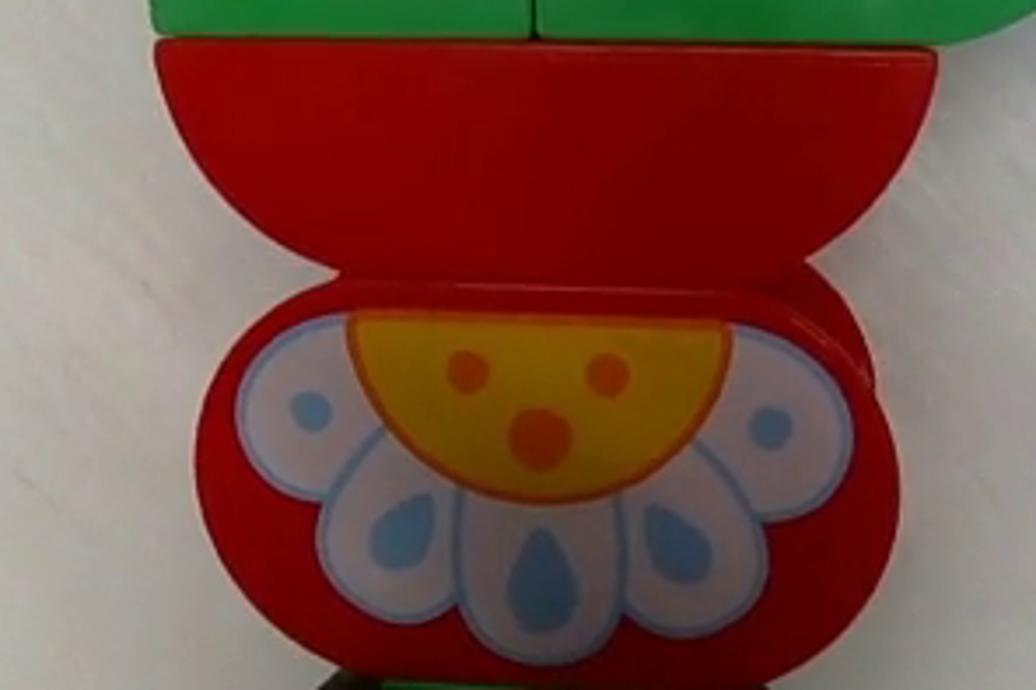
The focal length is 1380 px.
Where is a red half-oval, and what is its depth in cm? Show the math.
Location: (540, 145)
Edge pixels: (192, 158), (896, 168)
Span in pixels = √((896 − 192)² + (168 − 158)²) = 704 px
Physical span ≈ 5.8 cm
Distance = focal length × physical span / span in pixels = 1380 × 5.8 / 704 = 11.4 cm
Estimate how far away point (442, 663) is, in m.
0.129
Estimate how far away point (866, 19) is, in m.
0.104
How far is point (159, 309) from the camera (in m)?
0.156
